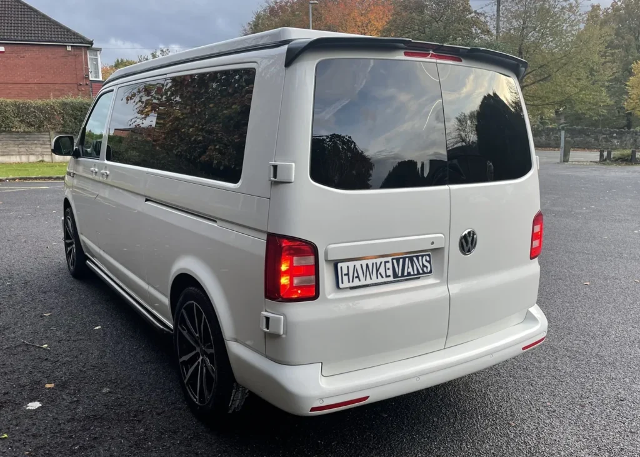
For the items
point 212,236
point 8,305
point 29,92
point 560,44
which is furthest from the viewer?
point 29,92

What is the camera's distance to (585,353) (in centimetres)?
416

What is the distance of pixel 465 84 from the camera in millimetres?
2904

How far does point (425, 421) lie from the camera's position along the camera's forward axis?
3.22m

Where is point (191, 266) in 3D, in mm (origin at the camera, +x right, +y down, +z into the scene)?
(-721, 214, 3080)

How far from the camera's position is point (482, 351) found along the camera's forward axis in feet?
9.62

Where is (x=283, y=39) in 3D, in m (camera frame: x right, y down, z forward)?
(-0.17, -0.88, 2.56)

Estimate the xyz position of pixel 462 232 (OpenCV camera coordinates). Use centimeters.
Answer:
(73, 2, 282)

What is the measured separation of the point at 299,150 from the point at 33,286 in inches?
181

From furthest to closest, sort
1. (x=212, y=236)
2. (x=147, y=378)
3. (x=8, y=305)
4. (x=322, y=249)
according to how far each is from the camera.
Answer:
(x=8, y=305)
(x=147, y=378)
(x=212, y=236)
(x=322, y=249)

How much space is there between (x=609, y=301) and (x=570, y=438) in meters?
2.81

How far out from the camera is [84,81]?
34.6 m

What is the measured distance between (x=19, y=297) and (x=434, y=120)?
4618 millimetres

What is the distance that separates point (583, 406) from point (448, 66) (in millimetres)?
2214

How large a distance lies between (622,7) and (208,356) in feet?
223

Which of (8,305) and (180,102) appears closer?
(180,102)

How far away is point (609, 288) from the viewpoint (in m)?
5.80

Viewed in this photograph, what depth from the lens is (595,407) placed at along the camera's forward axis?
3.35 meters

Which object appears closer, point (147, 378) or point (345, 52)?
point (345, 52)

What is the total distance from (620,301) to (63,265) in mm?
6170

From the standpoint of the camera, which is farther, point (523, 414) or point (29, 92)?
point (29, 92)

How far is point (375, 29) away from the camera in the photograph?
42.1 metres

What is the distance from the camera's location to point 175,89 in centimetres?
347
